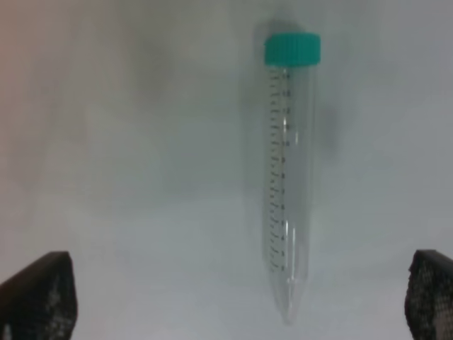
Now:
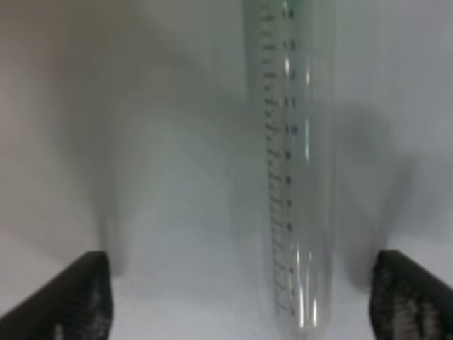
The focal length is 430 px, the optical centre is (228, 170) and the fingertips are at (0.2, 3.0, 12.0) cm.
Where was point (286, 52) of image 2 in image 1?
[284, 114]
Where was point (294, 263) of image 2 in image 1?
[284, 232]
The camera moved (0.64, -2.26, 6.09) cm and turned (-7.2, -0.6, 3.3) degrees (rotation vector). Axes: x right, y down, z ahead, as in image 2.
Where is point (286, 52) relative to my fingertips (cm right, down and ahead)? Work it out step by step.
Same point in image 1: (284, 114)
Lens distortion: too large to triangulate
Estimated depth: about 11.4 cm
Right of the camera = (x - centre x) * depth / focal length = (286 - 228) * 11.4 / 430 = 1.5 cm
Down from the camera = (y - centre y) * depth / focal length = (52 - 170) * 11.4 / 430 = -3.1 cm
From the fingertips = (right, down, depth) - fingertips = (1.5, -3.1, 11.4) - (0.2, 3.0, 12.0) = (1.3, -6.1, -0.6) cm
Is that point where the fingertips would close? no
